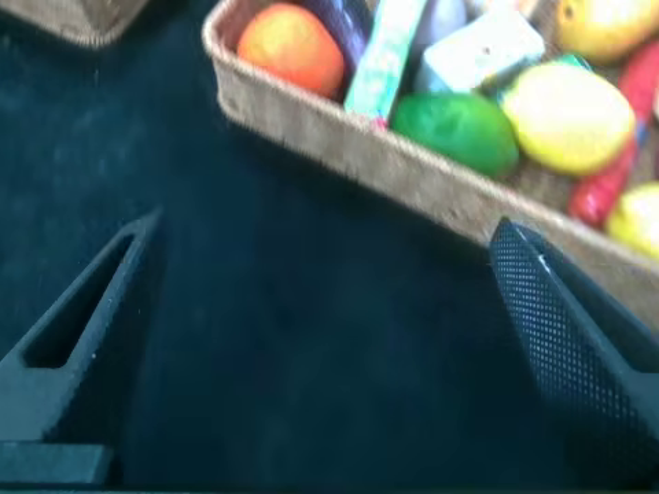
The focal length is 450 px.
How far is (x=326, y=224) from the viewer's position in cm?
32.5

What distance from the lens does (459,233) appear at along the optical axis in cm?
32.8

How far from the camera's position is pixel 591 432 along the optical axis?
88mm

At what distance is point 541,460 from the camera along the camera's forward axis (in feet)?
0.925

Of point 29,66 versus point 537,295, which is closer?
point 537,295

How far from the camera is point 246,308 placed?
0.301m

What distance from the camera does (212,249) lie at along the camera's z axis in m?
0.314

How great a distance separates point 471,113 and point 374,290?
129 mm

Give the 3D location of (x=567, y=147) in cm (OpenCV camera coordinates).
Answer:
(14.9, -6.2, 29.1)

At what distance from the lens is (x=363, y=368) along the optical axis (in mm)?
294

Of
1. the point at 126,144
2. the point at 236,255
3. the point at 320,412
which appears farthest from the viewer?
the point at 126,144

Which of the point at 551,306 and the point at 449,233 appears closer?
the point at 551,306

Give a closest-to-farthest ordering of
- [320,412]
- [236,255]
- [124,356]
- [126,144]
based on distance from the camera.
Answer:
[124,356] < [320,412] < [236,255] < [126,144]

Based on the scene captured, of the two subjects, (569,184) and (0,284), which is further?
(569,184)

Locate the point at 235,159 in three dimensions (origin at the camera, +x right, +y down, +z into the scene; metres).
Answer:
(-0.072, -0.067, 0.338)

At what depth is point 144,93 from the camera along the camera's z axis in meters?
0.352

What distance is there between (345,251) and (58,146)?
0.777 ft

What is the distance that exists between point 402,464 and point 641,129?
0.280 m

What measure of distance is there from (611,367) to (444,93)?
0.802ft

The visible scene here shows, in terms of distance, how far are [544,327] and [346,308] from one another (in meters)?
0.206

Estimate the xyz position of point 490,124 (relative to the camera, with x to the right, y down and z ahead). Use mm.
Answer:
(99, -76, 283)

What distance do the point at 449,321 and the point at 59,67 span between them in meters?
0.368

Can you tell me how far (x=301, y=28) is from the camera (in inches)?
11.33
